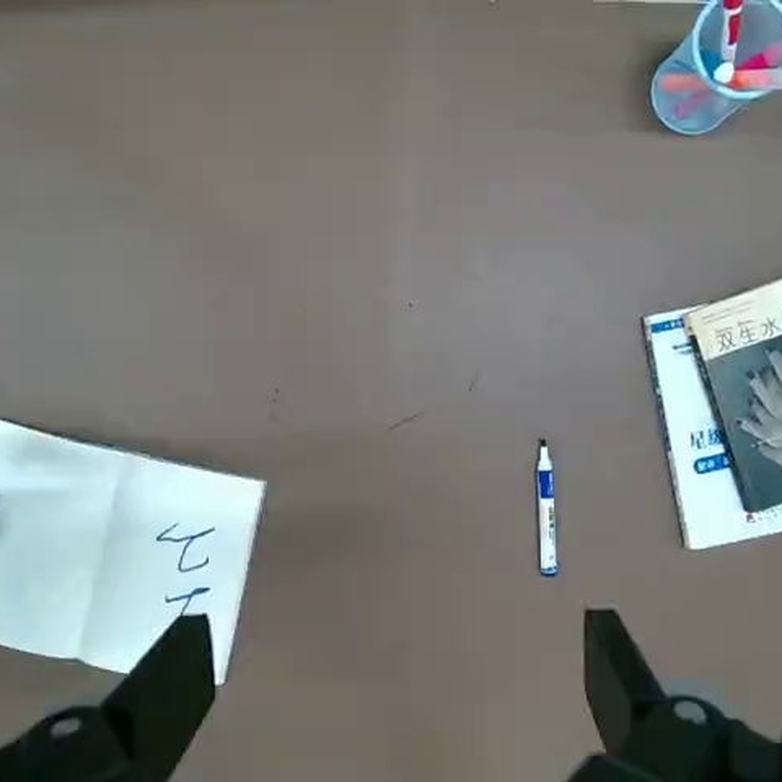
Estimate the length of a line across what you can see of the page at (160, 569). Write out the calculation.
Actual size ~ 14.0 cm
Edge pixels: (103, 557), (243, 588)
Apparent size = sqrt((243 - 103)**2 + (588 - 557)**2) = 143 px
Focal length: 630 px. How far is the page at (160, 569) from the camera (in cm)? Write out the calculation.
Distance = focal length * actual size / apparent size = 630 * 14.0 / 143 = 61.7 cm
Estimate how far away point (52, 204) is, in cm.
60.9
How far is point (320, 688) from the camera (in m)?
0.64
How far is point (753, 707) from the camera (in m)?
0.65
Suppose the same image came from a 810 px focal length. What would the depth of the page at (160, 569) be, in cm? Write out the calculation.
Distance = focal length * actual size / apparent size = 810 * 14.0 / 143 = 79.3 cm
